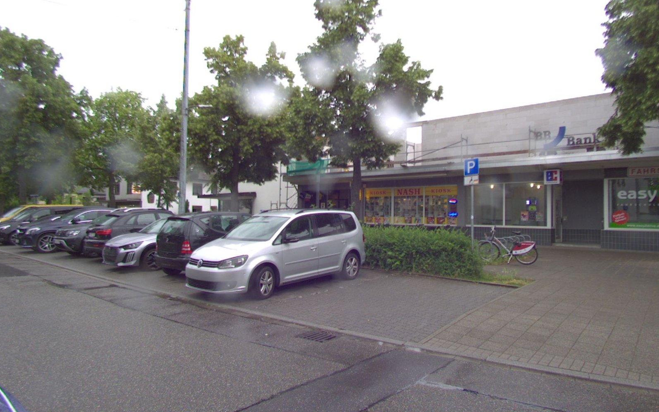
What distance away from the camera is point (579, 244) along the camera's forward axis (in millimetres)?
17834

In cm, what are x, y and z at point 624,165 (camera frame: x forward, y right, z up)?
(1625, 1183, 156)

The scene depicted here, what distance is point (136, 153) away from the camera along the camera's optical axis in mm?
30123

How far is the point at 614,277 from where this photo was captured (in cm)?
964

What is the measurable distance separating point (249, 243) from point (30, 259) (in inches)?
439

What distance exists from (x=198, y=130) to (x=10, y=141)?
15.2 metres

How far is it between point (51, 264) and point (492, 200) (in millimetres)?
18252

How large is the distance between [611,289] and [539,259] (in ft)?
17.8

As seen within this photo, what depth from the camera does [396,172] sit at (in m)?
21.8

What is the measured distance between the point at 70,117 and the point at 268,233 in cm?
2402

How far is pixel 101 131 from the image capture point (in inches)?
1327

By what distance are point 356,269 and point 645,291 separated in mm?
5819

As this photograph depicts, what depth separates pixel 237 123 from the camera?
898 inches

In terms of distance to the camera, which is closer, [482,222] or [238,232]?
[238,232]

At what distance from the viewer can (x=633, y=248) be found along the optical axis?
53.1 ft

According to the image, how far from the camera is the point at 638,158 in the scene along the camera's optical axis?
1531 centimetres

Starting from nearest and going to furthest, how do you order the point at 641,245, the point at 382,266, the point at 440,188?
the point at 382,266 → the point at 641,245 → the point at 440,188

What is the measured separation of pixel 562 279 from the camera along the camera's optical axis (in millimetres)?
9480

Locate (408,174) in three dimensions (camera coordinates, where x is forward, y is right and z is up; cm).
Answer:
(2174, 422, 161)

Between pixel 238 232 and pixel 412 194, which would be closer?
pixel 238 232

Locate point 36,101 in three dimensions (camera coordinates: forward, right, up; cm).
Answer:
(2593, -1817, 631)

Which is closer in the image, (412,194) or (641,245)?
(641,245)

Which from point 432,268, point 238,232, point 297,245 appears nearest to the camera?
point 297,245
